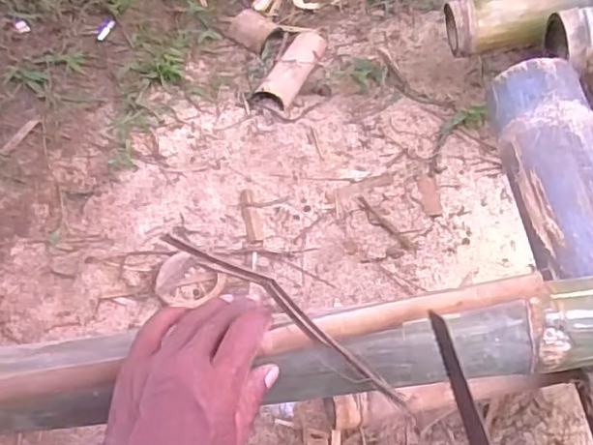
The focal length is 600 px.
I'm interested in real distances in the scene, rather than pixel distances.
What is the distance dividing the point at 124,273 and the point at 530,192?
482mm

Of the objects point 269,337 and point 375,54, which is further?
point 375,54

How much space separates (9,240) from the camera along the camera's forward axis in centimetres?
80.0

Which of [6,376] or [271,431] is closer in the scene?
[6,376]

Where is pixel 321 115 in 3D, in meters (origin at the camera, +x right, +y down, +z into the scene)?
(0.039, -0.166, 0.938)

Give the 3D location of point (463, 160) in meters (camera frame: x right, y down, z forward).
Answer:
(0.241, -0.090, 0.869)

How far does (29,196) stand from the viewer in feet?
2.762

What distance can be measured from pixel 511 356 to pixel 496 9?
0.569m

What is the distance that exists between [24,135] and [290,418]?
0.596 metres

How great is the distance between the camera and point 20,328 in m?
0.722

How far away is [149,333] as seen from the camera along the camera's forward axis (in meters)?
0.419

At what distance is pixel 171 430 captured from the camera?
357mm

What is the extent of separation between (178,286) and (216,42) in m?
0.499

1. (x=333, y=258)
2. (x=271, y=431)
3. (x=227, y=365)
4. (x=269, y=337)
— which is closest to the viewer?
(x=227, y=365)

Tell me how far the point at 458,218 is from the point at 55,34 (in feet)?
2.567

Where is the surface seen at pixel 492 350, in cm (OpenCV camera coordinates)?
(14.8, 9.7, 45.5)

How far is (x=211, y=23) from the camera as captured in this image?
1077 millimetres

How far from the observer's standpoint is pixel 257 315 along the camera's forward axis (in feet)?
1.304

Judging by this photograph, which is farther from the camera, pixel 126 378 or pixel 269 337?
pixel 269 337

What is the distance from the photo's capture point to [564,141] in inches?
22.59

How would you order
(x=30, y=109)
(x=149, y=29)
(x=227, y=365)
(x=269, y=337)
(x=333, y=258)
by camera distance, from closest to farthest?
1. (x=227, y=365)
2. (x=269, y=337)
3. (x=333, y=258)
4. (x=30, y=109)
5. (x=149, y=29)

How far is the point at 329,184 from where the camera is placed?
2.766 ft

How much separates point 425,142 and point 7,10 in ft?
2.717
